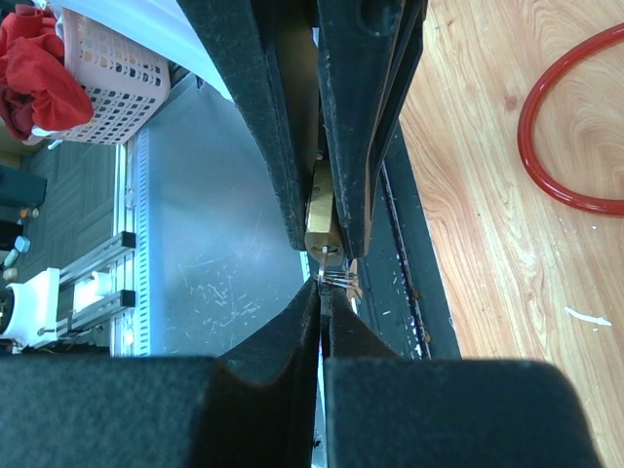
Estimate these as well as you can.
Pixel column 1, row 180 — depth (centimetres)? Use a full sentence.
Seen from the camera, pixel column 1, row 180 lies at a depth of 344.0 cm.
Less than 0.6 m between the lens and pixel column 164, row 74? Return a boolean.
False
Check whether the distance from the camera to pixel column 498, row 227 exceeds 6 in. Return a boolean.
True
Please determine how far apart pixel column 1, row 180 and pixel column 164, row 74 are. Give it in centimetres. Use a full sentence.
Pixel column 164, row 74 lies at a distance from pixel column 1, row 180 of about 344.0 cm.
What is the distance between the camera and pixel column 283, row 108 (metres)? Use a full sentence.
Seen from the camera, pixel column 283, row 108 lies at a depth of 0.107 m.
